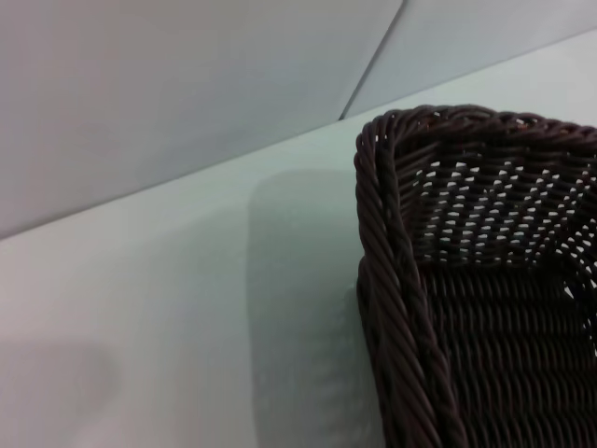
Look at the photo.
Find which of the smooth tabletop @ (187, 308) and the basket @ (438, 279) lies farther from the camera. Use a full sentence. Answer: Of the smooth tabletop @ (187, 308) and the basket @ (438, 279), the camera is farther from the basket.
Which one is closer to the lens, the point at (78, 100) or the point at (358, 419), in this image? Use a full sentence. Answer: Of the point at (78, 100) and the point at (358, 419), the one in front from the camera's view is the point at (78, 100).
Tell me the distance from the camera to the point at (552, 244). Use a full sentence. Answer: The camera depth at the point at (552, 244) is 0.363 meters.
